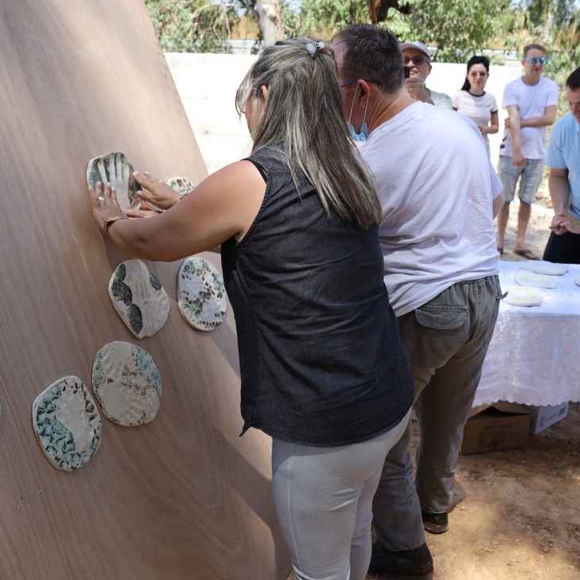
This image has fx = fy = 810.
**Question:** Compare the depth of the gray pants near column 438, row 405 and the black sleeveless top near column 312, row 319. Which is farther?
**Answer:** gray pants

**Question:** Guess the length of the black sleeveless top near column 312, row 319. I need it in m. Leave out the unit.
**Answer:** 0.66

